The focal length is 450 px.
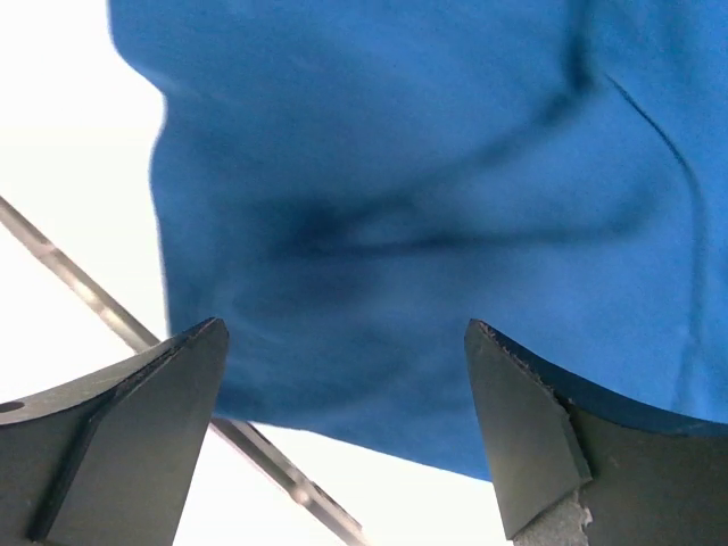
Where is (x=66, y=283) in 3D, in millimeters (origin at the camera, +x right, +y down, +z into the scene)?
(-120, 2, 177)

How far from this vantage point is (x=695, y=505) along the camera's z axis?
2.05 inches

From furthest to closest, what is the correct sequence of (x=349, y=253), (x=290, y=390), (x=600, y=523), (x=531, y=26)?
(x=290, y=390), (x=349, y=253), (x=531, y=26), (x=600, y=523)

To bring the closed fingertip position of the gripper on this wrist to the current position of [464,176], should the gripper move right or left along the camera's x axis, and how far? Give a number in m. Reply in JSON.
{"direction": "right", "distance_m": 0.040}

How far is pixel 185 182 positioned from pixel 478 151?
10.2 cm

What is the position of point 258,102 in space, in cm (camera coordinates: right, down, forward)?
(-3.5, -5.8, 14.5)

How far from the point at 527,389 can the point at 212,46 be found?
0.135 meters

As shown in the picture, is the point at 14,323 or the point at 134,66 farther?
the point at 14,323

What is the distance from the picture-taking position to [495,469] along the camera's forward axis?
4.61 inches

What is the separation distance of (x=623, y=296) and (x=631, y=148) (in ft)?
0.176

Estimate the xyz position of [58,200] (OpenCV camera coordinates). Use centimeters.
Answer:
(-11.4, -3.0, 16.4)

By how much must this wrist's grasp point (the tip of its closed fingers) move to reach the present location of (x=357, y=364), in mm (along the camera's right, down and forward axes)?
(4, 18, 35)

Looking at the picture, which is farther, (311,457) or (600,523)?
(311,457)

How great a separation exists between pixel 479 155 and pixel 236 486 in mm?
185

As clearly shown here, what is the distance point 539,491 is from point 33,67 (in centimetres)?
19.2

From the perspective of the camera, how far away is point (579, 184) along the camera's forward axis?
5.83 inches

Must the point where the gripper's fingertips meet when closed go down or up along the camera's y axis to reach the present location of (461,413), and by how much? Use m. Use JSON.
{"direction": "down", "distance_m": 0.041}

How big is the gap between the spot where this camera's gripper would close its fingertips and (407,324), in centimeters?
3.5

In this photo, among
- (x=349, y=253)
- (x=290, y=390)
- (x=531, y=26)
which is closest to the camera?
(x=531, y=26)

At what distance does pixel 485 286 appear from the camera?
0.546 ft

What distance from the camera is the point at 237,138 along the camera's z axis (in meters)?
0.150

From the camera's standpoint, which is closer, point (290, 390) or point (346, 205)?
point (346, 205)

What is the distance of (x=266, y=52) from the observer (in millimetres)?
139

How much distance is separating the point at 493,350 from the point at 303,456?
0.409ft

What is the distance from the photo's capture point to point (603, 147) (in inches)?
5.61

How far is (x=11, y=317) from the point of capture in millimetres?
184

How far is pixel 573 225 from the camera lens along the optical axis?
15.4 cm
